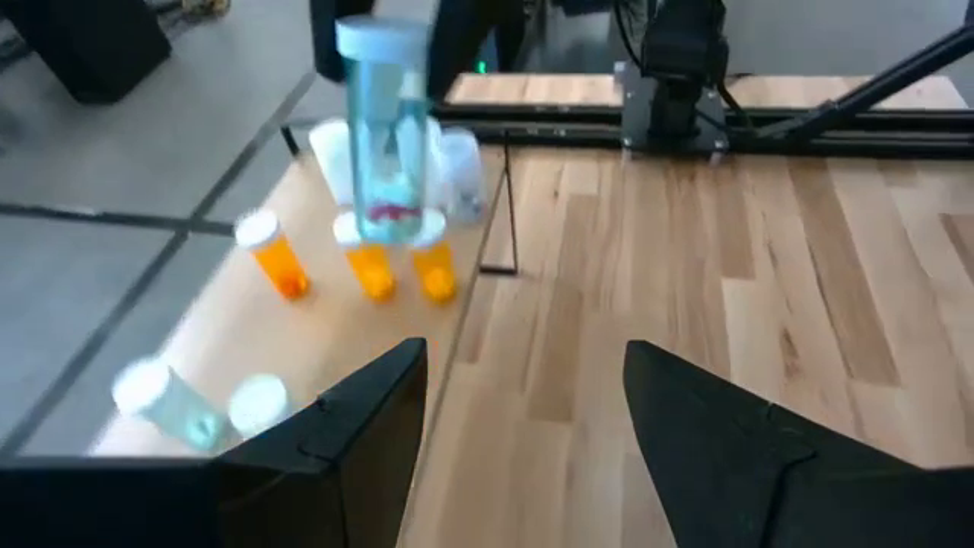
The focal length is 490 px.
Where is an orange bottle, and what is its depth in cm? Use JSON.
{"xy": [259, 233], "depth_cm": 30.0}
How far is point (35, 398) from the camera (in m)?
1.513
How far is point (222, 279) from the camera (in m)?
0.362
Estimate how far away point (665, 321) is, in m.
0.467
